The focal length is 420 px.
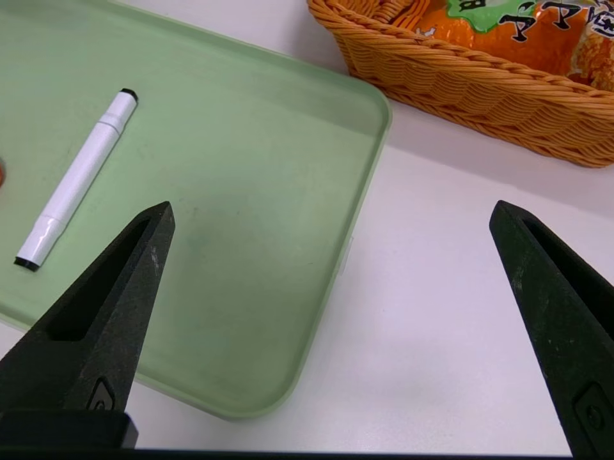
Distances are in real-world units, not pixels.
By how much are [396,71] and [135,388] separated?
0.917ft

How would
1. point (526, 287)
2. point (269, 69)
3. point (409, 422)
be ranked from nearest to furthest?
point (526, 287) < point (409, 422) < point (269, 69)

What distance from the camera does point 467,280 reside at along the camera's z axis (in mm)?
290

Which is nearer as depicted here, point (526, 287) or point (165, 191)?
point (526, 287)

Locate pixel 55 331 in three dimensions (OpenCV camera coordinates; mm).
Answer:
(-46, 19, 74)

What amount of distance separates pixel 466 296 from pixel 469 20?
0.656 feet

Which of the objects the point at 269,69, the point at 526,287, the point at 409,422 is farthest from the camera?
the point at 269,69

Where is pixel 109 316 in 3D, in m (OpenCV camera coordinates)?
(-0.037, 0.016, 0.076)

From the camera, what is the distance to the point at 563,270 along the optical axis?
9.4 centimetres

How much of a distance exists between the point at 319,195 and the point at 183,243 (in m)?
0.10

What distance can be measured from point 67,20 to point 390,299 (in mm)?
365

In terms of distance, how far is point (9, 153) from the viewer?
0.995 feet

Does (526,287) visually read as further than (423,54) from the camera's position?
No

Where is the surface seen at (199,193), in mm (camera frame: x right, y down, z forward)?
(-78, -26, 301)

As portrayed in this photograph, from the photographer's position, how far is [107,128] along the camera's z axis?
30.0 cm

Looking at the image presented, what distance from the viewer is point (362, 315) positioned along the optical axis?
275 millimetres

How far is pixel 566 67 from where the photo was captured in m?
0.29

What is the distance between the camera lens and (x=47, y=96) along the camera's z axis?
32.6 cm

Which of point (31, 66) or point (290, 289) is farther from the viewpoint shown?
point (31, 66)

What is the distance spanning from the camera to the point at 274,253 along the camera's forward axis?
0.940 feet

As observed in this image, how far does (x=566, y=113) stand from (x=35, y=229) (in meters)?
0.35

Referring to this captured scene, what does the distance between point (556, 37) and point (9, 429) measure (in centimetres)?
35.3

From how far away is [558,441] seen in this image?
252 mm
